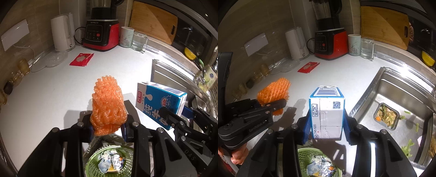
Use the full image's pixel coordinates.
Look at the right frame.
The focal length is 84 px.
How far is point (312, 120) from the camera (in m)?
0.094
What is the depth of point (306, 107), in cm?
27.7
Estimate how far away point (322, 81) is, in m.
0.366
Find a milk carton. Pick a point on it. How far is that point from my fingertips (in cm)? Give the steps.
Where the fingertips would meet: pixel (327, 112), depth ≈ 12.9 cm
Milk carton: pixel (327, 113), depth ≈ 9.2 cm
Ahead = object depth - fingertip depth = 9.2 - 12.9 = -3.7 cm
Right of the fingertips ≈ -0.1 cm
Down from the fingertips ≈ -1.0 cm
Total distance = √(ahead² + right² + down²) = √((-3.7)² + (-0.1)² + (-1.0)²) = 3.8 cm
